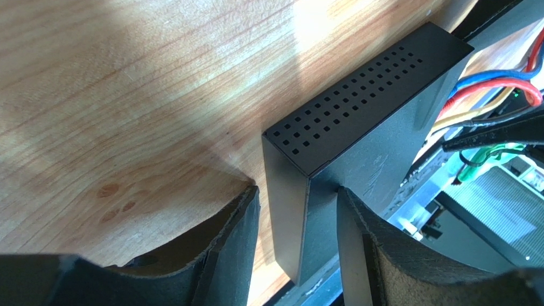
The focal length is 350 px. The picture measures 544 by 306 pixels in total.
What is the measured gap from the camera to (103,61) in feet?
0.227

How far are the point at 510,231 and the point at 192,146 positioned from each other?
16.176 ft

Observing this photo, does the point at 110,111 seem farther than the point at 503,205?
No

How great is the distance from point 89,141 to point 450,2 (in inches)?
6.44

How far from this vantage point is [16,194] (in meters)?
0.077

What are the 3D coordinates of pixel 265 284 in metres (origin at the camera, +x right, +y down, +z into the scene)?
(-0.005, 0.107, 0.286)

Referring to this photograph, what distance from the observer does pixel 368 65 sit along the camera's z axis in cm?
14.1

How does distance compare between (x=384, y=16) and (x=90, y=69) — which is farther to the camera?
(x=384, y=16)

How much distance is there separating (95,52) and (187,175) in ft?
0.174

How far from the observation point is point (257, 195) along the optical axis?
0.450ft

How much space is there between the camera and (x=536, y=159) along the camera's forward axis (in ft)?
1.524

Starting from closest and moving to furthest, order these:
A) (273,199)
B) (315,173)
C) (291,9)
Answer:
(291,9)
(315,173)
(273,199)

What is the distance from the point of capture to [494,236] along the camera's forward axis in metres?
4.092

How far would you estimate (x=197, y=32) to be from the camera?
0.258ft

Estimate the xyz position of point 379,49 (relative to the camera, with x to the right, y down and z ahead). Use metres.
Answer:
(0.045, -0.043, 0.143)

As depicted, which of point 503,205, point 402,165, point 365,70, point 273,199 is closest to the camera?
point 365,70

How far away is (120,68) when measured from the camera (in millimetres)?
72

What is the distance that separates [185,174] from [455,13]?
0.516 feet

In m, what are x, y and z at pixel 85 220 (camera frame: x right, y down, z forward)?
(-0.049, 0.018, 0.096)

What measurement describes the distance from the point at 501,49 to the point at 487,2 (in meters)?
0.202

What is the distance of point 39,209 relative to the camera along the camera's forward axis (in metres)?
0.084

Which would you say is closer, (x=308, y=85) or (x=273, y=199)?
(x=308, y=85)

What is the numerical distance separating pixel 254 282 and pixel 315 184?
159 millimetres
